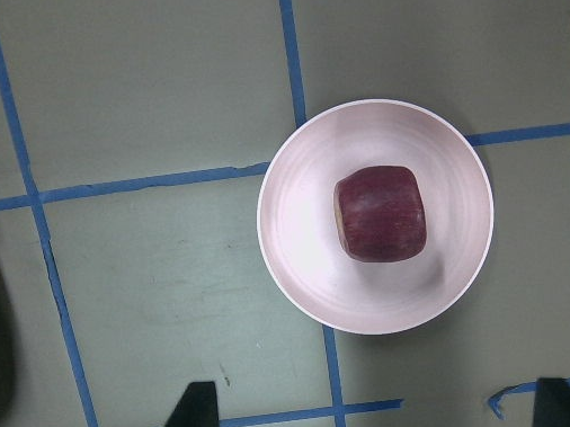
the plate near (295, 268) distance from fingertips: 0.301 meters
